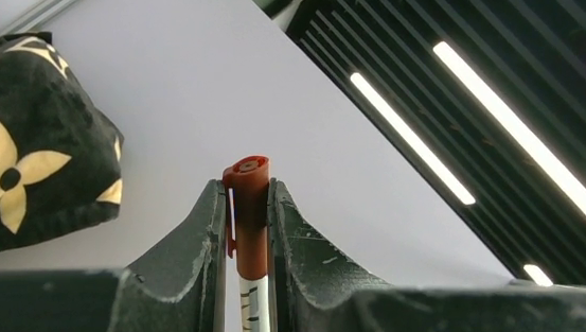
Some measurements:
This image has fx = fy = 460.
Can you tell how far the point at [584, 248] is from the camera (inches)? 107.6 inches.
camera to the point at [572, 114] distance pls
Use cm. 210.0 centimeters.
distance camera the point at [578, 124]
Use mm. 2121 millimeters.
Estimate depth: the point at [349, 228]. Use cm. 91.2 centimeters.
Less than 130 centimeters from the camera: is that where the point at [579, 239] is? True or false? False.
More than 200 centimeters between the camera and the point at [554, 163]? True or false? True.
